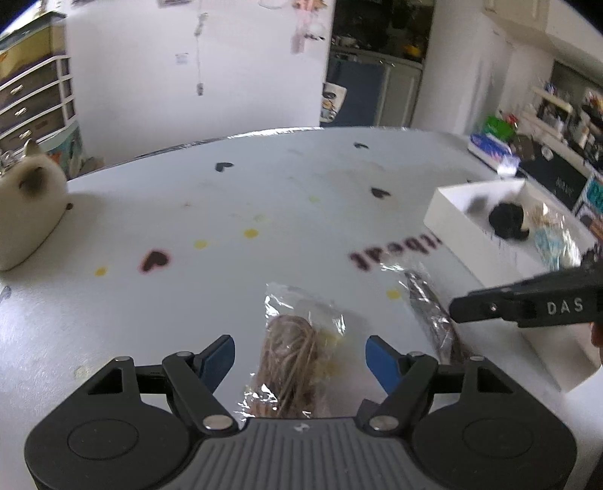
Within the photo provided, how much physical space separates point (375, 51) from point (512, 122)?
1578mm

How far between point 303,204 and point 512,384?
29.3cm

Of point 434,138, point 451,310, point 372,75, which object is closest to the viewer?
point 451,310

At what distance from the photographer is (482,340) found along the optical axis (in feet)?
0.704

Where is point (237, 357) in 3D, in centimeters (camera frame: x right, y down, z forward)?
(-4.5, 5.9, 19.2)

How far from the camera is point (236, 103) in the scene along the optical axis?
1070 millimetres

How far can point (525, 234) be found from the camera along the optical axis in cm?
32.2

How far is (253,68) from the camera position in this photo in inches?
38.32

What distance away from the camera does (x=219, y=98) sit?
3.342ft

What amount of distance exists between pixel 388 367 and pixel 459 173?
0.505 meters

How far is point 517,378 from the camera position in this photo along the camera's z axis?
0.187 meters

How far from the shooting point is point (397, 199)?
14.07 inches

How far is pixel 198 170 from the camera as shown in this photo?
0.369 metres

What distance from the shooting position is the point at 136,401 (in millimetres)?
62

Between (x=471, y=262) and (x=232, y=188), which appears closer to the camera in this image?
(x=471, y=262)

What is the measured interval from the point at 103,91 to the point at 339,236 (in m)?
1.184

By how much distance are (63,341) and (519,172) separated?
0.928 m

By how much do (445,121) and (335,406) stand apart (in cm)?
217.7

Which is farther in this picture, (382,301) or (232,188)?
(232,188)

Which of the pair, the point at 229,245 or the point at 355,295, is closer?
the point at 355,295

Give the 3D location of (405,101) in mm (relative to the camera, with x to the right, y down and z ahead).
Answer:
(879, -1460, 1920)

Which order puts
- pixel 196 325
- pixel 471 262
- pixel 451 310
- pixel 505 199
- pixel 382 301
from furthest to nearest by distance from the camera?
pixel 505 199, pixel 471 262, pixel 382 301, pixel 196 325, pixel 451 310

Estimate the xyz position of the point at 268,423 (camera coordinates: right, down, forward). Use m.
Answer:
(-0.008, 0.035, 0.060)
